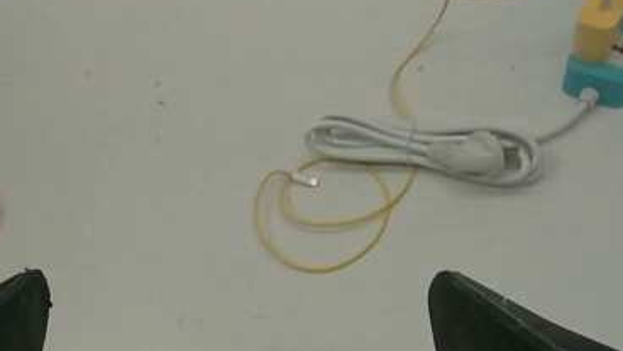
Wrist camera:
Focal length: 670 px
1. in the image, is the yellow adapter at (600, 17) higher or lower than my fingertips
Higher
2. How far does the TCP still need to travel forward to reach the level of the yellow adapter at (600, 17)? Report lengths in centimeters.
32.6cm
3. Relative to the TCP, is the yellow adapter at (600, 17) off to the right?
Yes
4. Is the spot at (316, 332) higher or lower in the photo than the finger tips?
Lower
